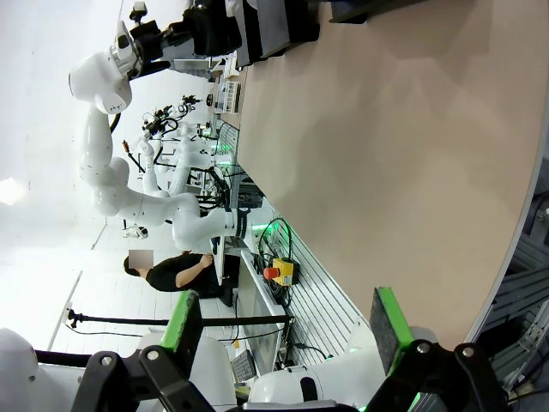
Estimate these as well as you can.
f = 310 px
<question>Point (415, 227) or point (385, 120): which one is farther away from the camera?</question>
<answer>point (385, 120)</answer>
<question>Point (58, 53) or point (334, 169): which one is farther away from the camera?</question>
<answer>point (58, 53)</answer>
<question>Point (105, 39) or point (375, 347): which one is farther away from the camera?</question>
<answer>point (105, 39)</answer>
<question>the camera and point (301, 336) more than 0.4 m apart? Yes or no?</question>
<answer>yes</answer>
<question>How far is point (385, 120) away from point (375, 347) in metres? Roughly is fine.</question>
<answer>0.41</answer>
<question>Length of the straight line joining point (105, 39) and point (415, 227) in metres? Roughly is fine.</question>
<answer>4.80</answer>
